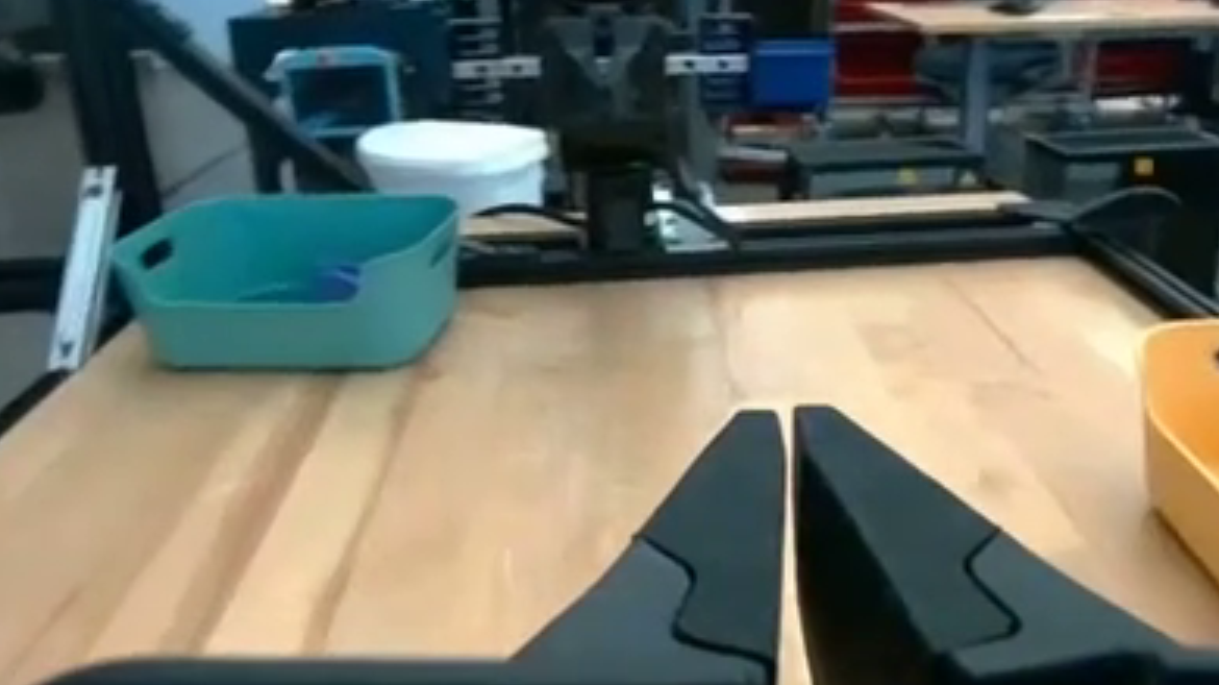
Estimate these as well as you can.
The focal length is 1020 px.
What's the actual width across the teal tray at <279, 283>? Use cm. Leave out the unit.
20.1
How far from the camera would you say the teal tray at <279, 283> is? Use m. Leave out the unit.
0.728
